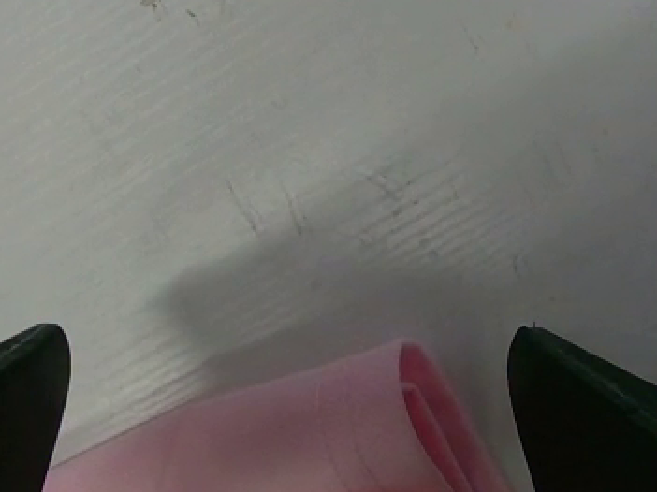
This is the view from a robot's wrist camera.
the spot at x=229, y=148 distance from lens (cm) ... 16.7
camera depth of the spot at x=506, y=199 (cm) ... 15.4
est. distance the spot at x=139, y=384 to the spot at x=543, y=178 (cm) ... 10.3
